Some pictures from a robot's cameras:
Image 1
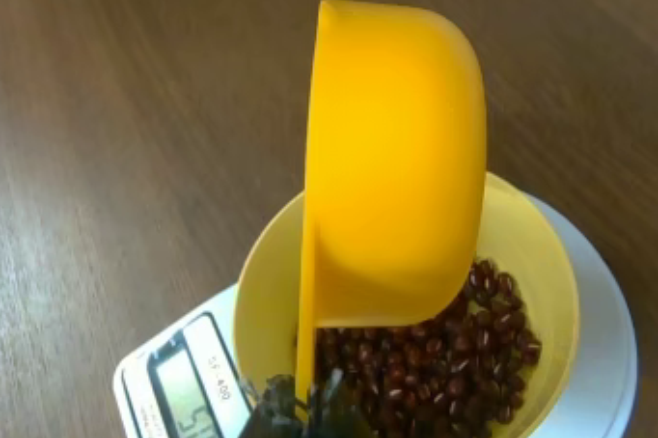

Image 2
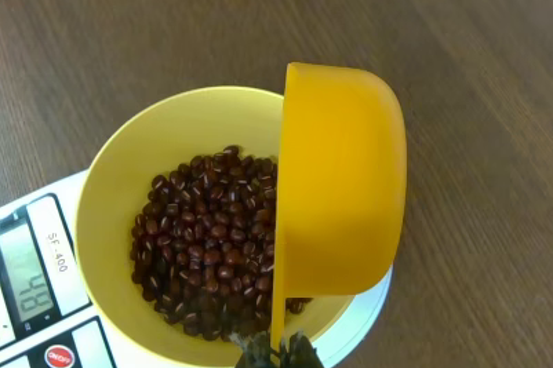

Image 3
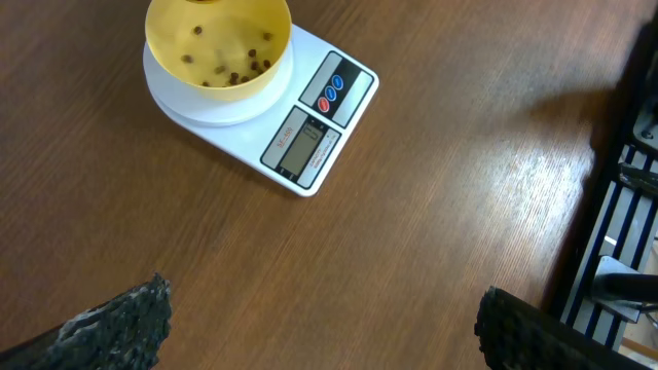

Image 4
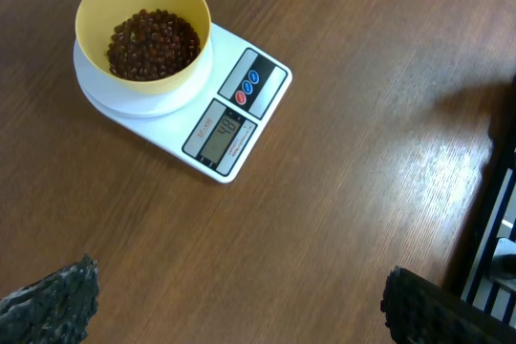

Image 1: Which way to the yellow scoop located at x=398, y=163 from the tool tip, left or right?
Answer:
right
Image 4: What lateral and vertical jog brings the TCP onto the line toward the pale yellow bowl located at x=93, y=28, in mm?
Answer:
left: 144 millimetres; up: 67 millimetres
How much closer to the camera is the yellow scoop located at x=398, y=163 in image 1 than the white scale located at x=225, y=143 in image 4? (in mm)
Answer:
229 millimetres
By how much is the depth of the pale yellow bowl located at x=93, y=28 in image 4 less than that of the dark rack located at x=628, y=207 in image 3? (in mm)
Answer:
52 millimetres
